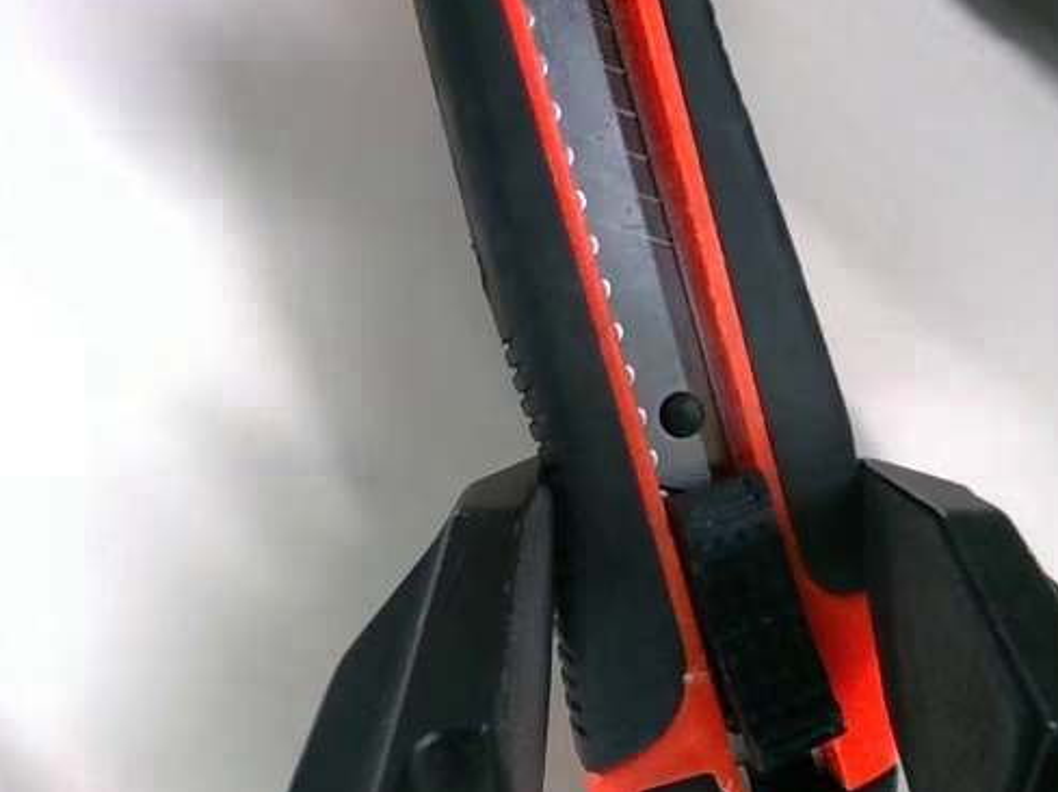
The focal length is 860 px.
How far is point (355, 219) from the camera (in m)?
0.104
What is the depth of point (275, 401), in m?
0.104
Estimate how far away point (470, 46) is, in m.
0.087
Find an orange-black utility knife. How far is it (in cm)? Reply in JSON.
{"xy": [641, 269], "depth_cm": 9.3}
